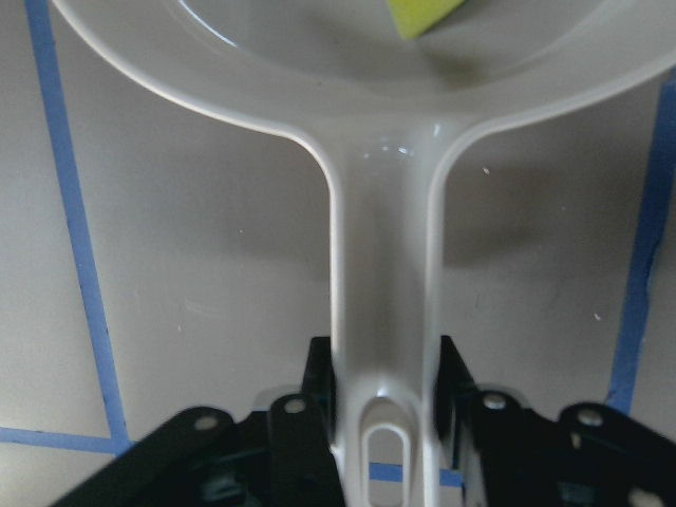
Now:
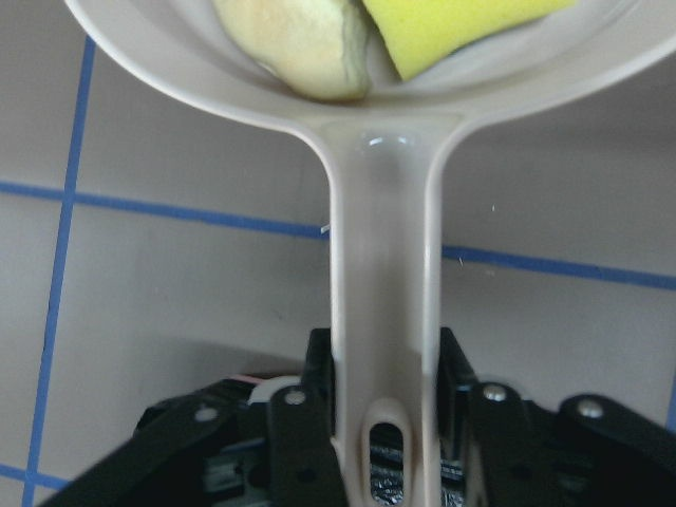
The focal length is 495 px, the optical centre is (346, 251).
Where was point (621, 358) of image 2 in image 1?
out of view
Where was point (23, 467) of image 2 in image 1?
out of view
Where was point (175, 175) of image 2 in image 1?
hidden
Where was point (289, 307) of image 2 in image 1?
out of view
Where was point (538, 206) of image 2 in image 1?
out of view
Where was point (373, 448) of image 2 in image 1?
moved
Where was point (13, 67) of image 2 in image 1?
out of view
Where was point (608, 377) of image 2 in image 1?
out of view
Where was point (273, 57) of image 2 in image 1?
out of view
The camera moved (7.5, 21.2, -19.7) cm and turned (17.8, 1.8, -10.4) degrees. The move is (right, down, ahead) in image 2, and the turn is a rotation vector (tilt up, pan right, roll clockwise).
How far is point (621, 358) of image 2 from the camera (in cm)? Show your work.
Match in image 1: out of view, so can't triangulate
Estimated depth ≈ 35.2 cm
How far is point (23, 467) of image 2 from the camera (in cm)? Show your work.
Match in image 1: out of view, so can't triangulate
Estimated depth ≈ 41.4 cm
